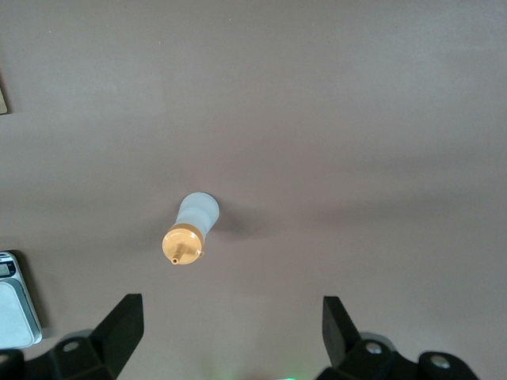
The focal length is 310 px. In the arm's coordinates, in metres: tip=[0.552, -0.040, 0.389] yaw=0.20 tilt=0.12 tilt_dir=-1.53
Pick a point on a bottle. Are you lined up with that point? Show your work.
Bottle: at (200, 210)
Going straight down, the gripper lands at: (251, 174)
Gap right in the picture ≈ -0.082 m
Gap up in the picture ≈ -0.046 m
Picture right, in the arm's axes = (cos(yaw), sin(yaw)) = (cos(0.20), sin(0.20)) = (0.980, 0.199)
Picture up, in the arm's axes = (-sin(yaw), cos(yaw)) = (-0.199, 0.980)
Move = gap right · picture right + gap up · picture up = -0.082 · (0.980, 0.199) + (-0.046) · (-0.199, 0.980) = (-0.071, -0.061) m
Goal = tip + move = (0.552, -0.040) + (-0.071, -0.061) = (0.481, -0.101) m
Distance to move = √((-0.071)² + (-0.061)²) = 0.094 m
Lined up (within 0.02 m)? 0.094 ≥ 0.02, so no
